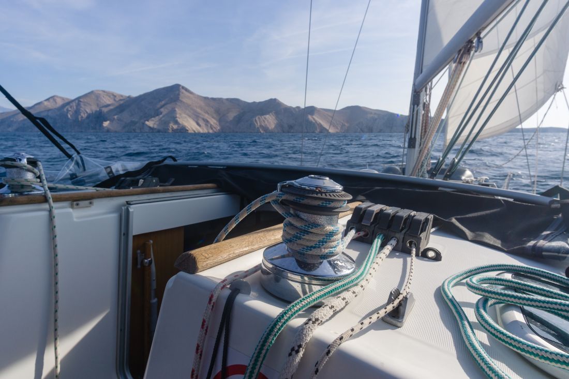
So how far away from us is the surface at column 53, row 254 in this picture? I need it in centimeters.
81.1 cm
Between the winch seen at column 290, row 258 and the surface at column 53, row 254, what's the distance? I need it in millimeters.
564 mm
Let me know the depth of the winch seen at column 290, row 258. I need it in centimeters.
55.7 cm
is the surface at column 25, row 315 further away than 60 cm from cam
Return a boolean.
True
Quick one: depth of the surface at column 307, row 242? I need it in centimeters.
52.9 cm
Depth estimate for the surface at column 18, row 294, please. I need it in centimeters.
76.8 cm
